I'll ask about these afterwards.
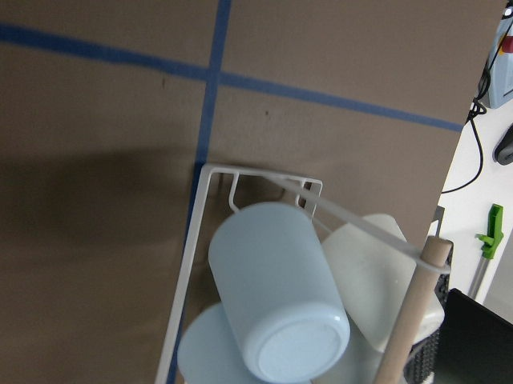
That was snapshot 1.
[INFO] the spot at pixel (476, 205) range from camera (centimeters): 87.5
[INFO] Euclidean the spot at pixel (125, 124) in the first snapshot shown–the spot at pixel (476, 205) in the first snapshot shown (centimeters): 87.2
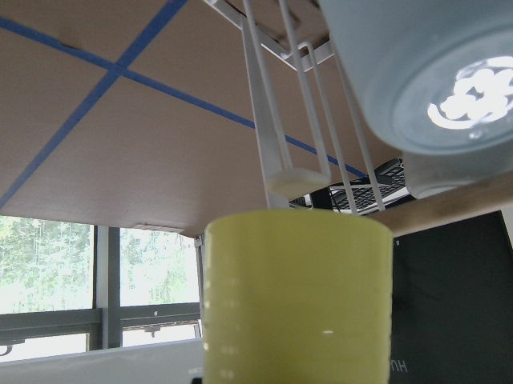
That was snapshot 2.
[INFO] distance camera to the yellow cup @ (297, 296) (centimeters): 10.1
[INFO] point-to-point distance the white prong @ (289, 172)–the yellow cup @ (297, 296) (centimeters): 5.0
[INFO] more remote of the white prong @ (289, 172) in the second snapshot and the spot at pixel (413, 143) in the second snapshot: white prong @ (289, 172) in the second snapshot
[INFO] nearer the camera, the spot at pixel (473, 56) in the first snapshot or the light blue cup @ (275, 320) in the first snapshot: light blue cup @ (275, 320) in the first snapshot
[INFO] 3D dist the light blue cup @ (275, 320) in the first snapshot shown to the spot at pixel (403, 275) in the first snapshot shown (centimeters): 12.2
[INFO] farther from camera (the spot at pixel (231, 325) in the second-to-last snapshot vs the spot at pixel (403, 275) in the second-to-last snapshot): spot at pixel (403, 275) in the second-to-last snapshot
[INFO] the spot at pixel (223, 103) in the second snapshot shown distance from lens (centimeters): 35.9
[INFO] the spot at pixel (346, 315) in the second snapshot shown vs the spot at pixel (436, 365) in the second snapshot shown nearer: spot at pixel (346, 315) in the second snapshot shown
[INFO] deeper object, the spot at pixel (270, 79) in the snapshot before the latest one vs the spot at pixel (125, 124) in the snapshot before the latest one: spot at pixel (270, 79) in the snapshot before the latest one
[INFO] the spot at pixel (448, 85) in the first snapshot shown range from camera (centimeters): 46.1
